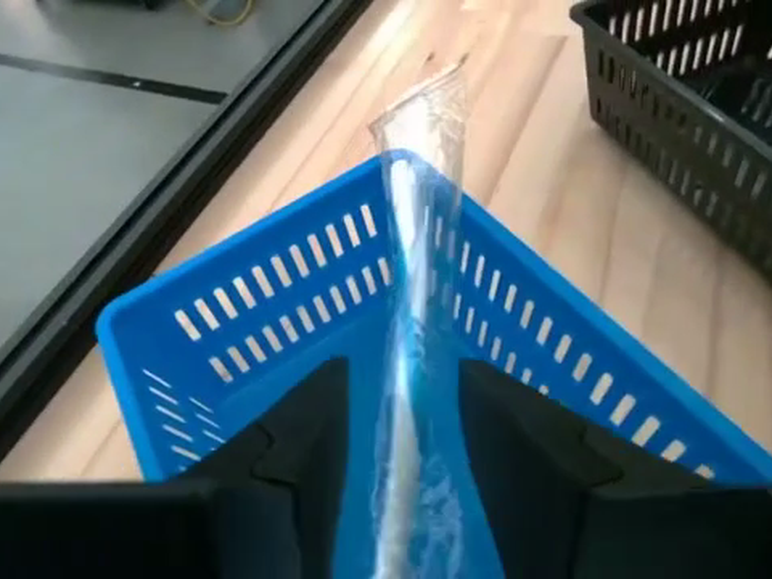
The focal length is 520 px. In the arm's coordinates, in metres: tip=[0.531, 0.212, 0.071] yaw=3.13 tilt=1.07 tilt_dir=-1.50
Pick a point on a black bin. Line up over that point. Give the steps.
Black bin: pixel (729, 79)
Spot straight below the gripper: (429, 497)
Gap right in the picture ≈ 0.158 m
Gap up in the picture ≈ 0.175 m
Picture right, in the arm's axes = (cos(yaw), sin(yaw)) = (cos(3.13), sin(3.13)) = (-1.000, 0.012)
Picture up, in the arm's axes = (-sin(yaw), cos(yaw)) = (-0.012, -1.000)
Move = gap right × picture right + gap up × picture up = 0.158 × (-1.000, 0.012) + 0.175 × (-0.012, -1.000) = (-0.160, -0.173) m
Goal = tip + move = (0.531, 0.212) + (-0.160, -0.173) = (0.371, 0.039) m
Length of the move = √((-0.160)² + (-0.173)²) = 0.236 m
Lined up before the move (within 0.02 m)? 0.236 ≥ 0.02, so no
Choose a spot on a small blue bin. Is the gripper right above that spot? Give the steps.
Small blue bin: pixel (221, 332)
Spot straight below the gripper: (429, 497)
Gap right in the picture ≈ -0.065 m
Gap up in the picture ≈ 0.050 m
Picture right, in the arm's axes = (cos(yaw), sin(yaw)) = (cos(3.13), sin(3.13)) = (-1.000, 0.012)
Picture up, in the arm's axes = (-sin(yaw), cos(yaw)) = (-0.012, -1.000)
Move = gap right × picture right + gap up × picture up = -0.065 × (-1.000, 0.012) + 0.050 × (-0.012, -1.000) = (0.064, -0.051) m
Goal = tip + move = (0.531, 0.212) + (0.064, -0.051) = (0.595, 0.161) m
Length of the move = √(0.064² + (-0.051)²) = 0.082 m
Lined up (within 0.02 m)? 0.082 ≥ 0.02, so no
